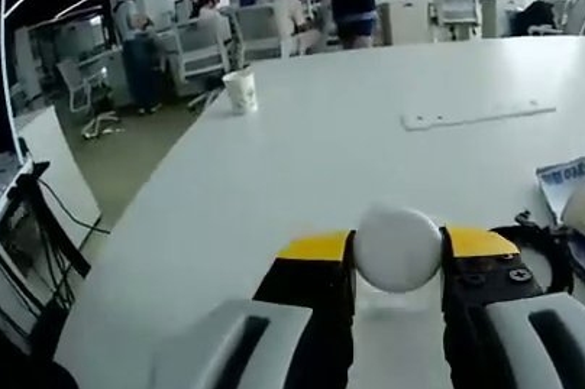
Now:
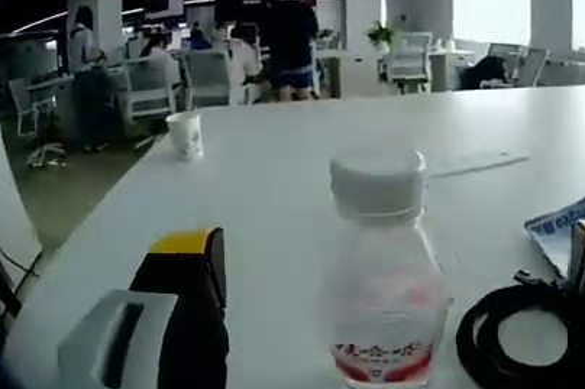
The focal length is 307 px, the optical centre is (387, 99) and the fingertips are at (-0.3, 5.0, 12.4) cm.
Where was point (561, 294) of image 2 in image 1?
[552, 239]
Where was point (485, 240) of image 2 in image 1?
[500, 182]
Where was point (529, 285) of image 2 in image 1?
[525, 227]
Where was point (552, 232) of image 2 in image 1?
[560, 181]
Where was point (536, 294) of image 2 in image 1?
[530, 235]
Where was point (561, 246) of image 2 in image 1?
[562, 196]
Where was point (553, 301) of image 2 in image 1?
[544, 244]
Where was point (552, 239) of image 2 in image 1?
[557, 188]
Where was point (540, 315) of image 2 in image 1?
[532, 255]
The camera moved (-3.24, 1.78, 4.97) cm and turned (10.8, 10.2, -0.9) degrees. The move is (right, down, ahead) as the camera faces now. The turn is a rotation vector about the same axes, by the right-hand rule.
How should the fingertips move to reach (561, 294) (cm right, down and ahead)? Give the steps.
Same point in image 1: (552, 239)
Lens distortion: too large to triangulate
Depth by eye: about 18.7 cm
Right of the camera: about 14.5 cm
Down from the camera: about 16.3 cm
From the fingertips = (right, down, depth) - fingertips = (14.5, 16.3, 18.7) - (-0.3, 5.0, 12.4) = (14.8, 11.3, 6.3) cm
Between the fingers? no
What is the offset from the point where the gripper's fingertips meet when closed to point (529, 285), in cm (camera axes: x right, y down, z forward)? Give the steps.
Same point in image 1: (525, 227)
Lens distortion: too large to triangulate
Depth by eye: about 20.3 cm
Right of the camera: about 11.9 cm
Down from the camera: about 15.7 cm
From the fingertips = (right, down, depth) - fingertips = (11.9, 15.7, 20.3) - (-0.3, 5.0, 12.4) = (12.2, 10.7, 7.9) cm
Between the fingers? no
